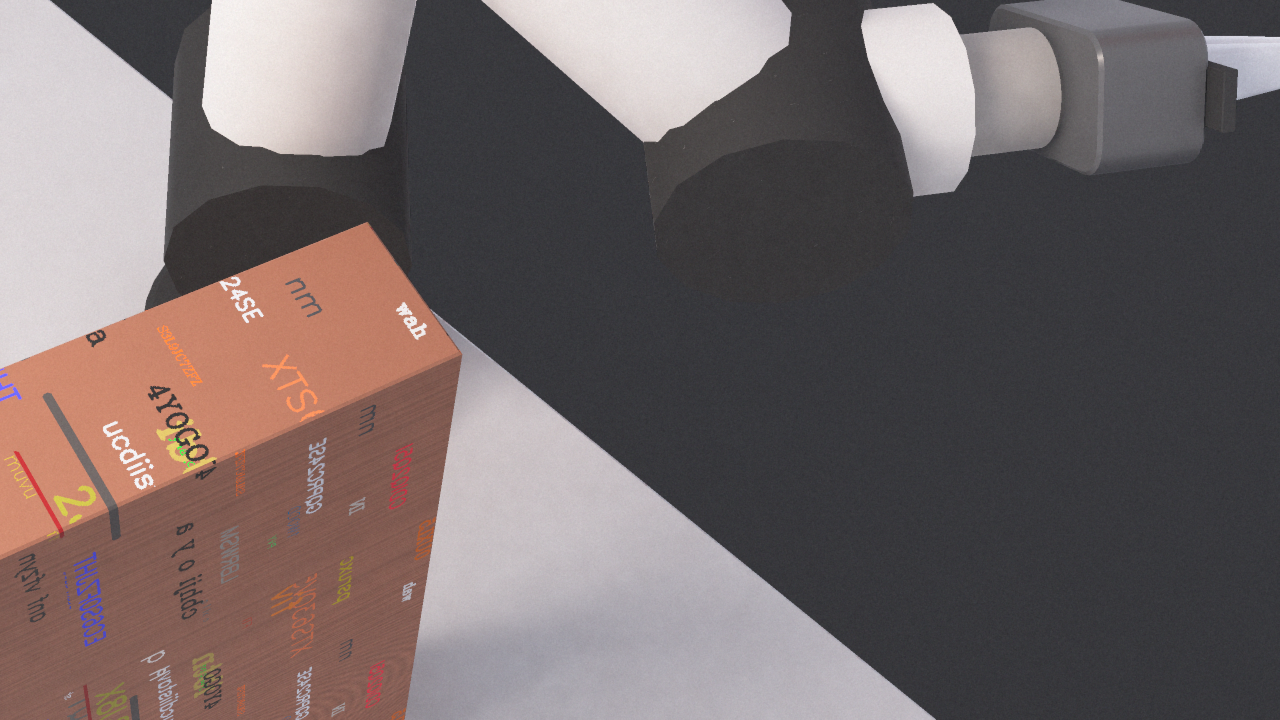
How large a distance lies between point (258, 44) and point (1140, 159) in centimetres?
33.1

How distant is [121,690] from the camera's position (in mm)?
603

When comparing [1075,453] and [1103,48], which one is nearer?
[1103,48]

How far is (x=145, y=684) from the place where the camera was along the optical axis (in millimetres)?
609

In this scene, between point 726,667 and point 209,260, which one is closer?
point 209,260

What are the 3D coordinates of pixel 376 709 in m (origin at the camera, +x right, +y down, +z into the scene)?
(-0.101, 0.134, 0.742)

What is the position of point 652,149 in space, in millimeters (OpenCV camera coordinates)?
(5, -77, 713)

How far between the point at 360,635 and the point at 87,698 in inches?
4.39

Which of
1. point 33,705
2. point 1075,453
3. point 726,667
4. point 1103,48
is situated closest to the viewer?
point 33,705

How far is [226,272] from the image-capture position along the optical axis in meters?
0.768

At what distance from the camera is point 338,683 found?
70.1 centimetres

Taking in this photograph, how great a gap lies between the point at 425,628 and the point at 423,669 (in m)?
0.020

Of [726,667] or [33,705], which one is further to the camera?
[726,667]

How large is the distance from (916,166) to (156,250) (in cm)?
39.7

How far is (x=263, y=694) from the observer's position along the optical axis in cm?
66.9

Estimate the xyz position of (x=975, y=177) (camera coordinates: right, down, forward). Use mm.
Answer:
(400, -218, 2311)

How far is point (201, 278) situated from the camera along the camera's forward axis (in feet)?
2.524

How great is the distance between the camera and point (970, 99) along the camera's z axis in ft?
2.363

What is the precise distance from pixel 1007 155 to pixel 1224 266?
287 mm

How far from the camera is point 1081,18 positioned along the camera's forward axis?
0.749 meters

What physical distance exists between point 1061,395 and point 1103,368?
0.070 m

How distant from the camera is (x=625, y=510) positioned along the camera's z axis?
0.895m

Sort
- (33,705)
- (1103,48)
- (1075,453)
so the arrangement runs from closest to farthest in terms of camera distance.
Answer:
(33,705)
(1103,48)
(1075,453)
